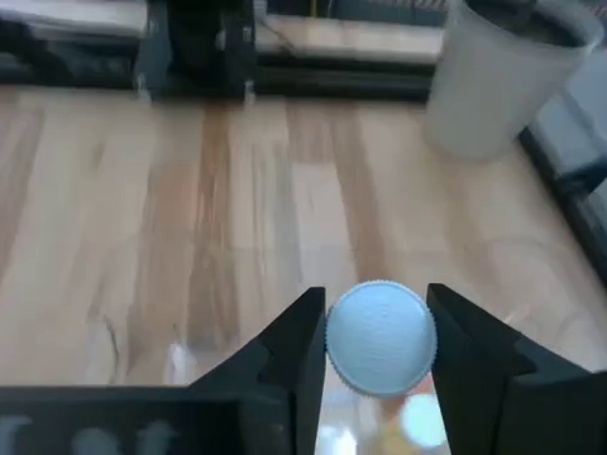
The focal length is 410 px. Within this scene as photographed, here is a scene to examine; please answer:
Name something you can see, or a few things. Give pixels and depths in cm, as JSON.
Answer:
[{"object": "white-capped medicine bottle", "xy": [381, 336], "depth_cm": 9.0}]

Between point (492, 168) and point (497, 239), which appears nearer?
point (497, 239)

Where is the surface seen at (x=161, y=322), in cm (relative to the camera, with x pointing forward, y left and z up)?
(30.3, 10.4, -7.0)

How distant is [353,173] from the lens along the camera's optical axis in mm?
427

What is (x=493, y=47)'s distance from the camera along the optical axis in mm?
364

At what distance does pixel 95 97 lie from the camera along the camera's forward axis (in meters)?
0.443

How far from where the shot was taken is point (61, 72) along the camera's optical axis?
0.433 meters

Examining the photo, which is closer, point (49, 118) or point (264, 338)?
point (264, 338)

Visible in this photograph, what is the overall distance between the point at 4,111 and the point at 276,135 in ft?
0.873

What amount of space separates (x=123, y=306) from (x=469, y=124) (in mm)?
372

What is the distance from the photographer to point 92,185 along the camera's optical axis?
37.1 cm

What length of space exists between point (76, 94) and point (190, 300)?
27.8 cm

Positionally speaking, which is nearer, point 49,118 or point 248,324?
point 248,324

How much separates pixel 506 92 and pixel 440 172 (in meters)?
0.102

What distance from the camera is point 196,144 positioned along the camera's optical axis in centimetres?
42.0

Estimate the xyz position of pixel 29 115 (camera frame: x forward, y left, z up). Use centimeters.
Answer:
(41.4, 27.0, 11.0)

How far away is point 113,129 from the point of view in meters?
0.418

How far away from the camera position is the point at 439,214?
0.409 meters
